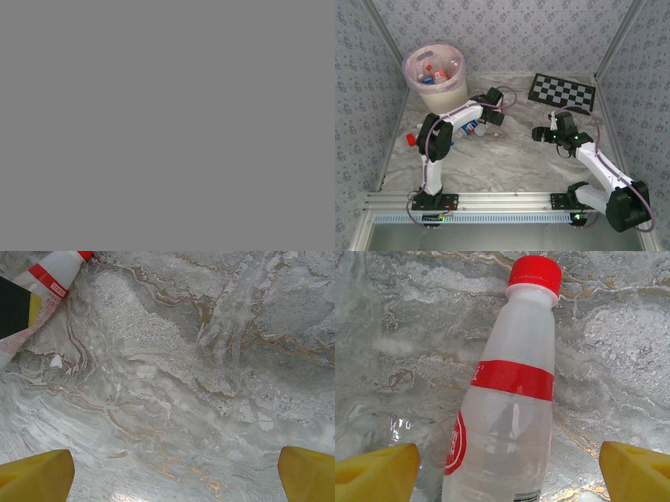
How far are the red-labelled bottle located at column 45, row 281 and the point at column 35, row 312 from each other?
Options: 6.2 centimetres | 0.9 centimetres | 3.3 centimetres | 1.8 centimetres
6.2 centimetres
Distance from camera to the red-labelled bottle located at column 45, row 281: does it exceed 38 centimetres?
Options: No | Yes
No
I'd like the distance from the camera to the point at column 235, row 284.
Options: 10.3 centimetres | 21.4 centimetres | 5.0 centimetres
21.4 centimetres
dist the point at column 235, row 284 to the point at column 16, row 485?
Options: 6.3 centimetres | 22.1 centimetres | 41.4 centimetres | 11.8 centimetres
22.1 centimetres
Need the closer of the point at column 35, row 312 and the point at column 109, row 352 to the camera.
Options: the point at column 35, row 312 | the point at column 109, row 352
the point at column 35, row 312
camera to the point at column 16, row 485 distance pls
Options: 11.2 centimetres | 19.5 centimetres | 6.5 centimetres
6.5 centimetres
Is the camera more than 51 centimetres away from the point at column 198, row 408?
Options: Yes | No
No
